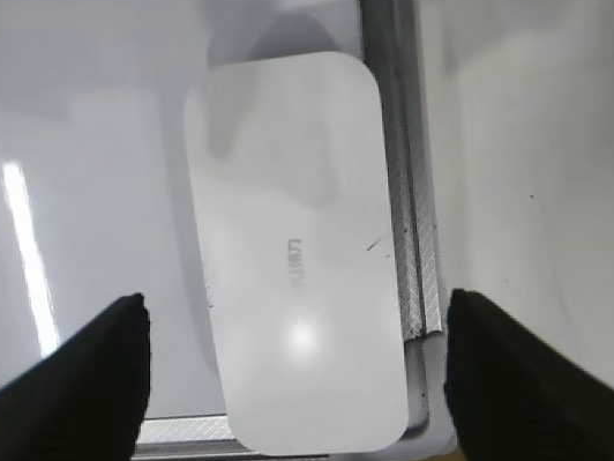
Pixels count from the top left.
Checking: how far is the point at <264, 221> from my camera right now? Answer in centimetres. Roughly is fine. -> 18 centimeters
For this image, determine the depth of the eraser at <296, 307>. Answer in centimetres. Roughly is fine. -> 18 centimeters
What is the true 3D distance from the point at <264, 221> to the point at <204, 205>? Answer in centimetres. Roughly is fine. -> 2 centimeters
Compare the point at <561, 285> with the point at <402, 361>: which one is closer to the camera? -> The point at <402, 361>
